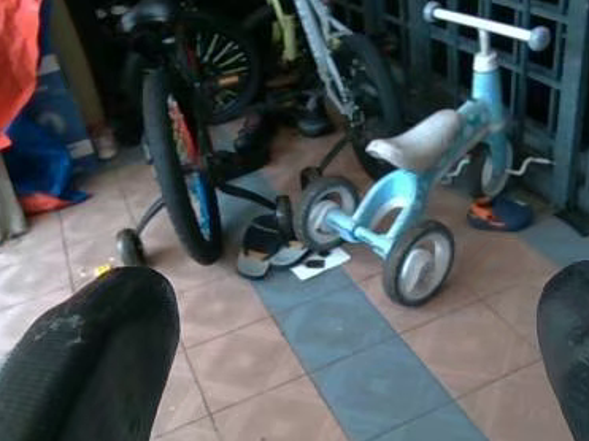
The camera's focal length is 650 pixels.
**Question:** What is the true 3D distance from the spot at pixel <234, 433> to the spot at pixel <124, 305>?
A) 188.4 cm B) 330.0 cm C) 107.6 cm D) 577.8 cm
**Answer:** C

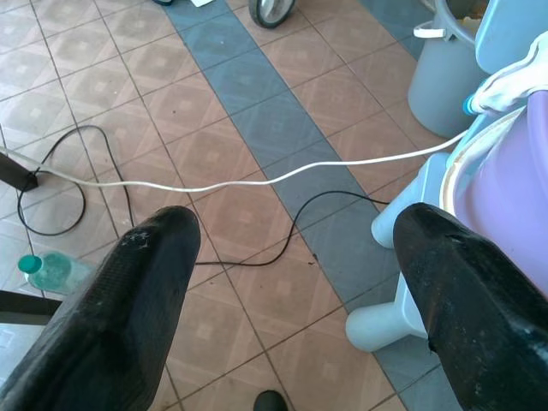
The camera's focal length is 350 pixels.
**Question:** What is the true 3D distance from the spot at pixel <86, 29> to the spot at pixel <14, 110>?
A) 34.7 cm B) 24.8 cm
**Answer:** A

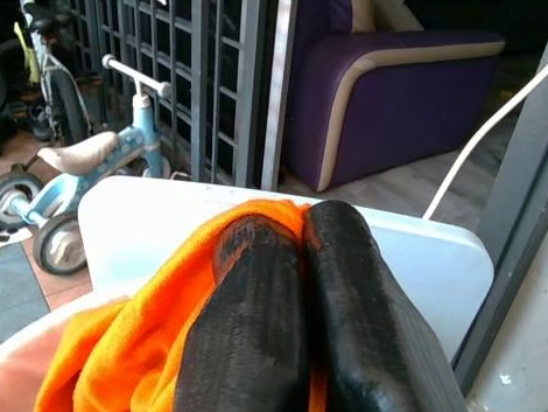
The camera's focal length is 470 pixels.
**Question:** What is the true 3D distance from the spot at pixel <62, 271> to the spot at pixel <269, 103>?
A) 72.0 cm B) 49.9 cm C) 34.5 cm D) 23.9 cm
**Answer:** A

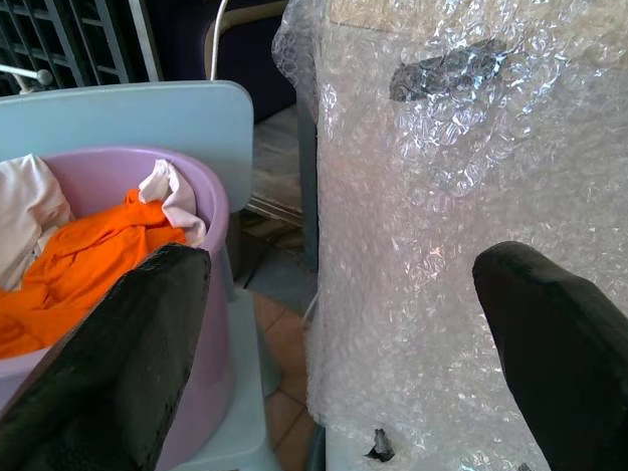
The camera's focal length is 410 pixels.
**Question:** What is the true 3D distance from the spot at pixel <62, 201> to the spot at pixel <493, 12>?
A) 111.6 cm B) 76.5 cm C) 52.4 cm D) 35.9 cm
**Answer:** C

